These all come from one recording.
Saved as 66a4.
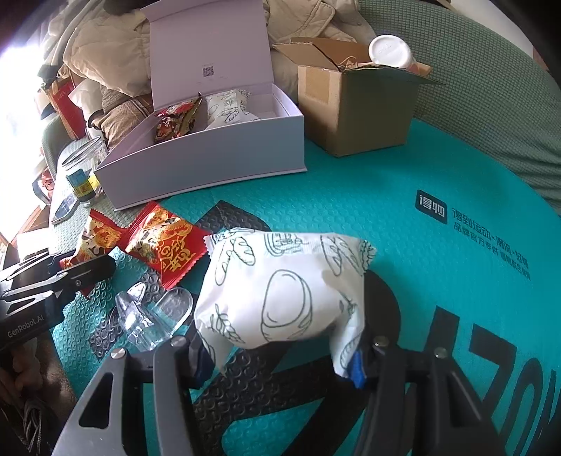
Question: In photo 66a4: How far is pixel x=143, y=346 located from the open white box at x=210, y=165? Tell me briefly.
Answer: The distance is about 0.160 m.

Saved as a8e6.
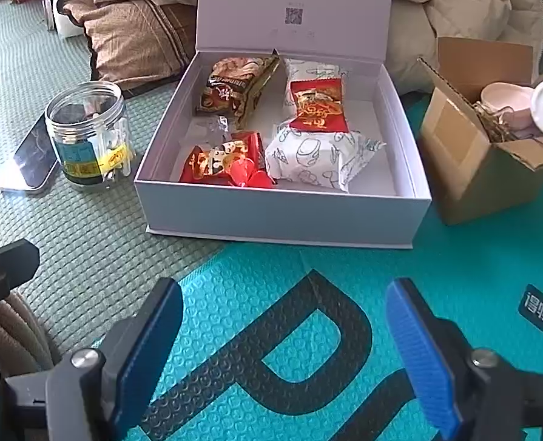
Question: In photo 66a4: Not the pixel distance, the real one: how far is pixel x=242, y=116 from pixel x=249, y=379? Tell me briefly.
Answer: I'd say 0.307 m.

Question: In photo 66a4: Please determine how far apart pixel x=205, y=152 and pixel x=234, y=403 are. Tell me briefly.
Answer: roughly 0.193 m

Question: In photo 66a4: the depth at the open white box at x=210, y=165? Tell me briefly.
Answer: The open white box at x=210, y=165 sits about 0.185 m away.

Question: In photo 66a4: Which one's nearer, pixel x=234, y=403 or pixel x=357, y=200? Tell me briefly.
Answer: It's pixel x=234, y=403.

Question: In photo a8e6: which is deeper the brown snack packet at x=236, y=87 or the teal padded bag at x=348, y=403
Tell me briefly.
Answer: The brown snack packet is further.

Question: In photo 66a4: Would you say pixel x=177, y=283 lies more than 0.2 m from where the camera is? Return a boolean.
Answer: False

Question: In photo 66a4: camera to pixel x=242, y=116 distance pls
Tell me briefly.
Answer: 0.268 m or so.

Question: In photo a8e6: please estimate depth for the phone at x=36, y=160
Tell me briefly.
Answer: Depth: 0.343 m.

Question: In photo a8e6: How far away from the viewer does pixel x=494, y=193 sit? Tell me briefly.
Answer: Around 0.301 m.

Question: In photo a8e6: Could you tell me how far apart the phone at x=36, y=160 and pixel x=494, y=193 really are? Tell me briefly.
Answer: My estimate is 0.466 m.

